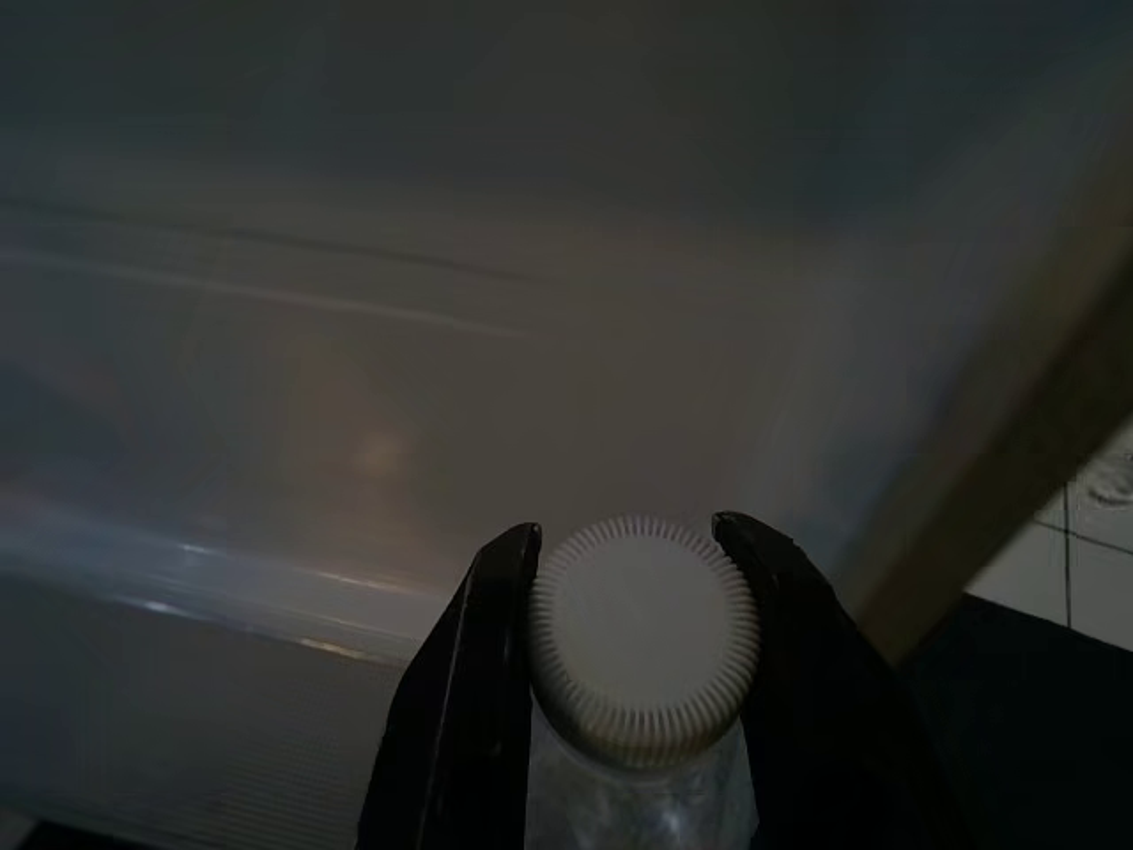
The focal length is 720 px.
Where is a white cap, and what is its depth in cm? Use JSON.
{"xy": [643, 620], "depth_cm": 8.2}
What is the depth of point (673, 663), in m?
0.08
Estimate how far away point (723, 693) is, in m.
0.08
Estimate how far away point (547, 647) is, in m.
0.08
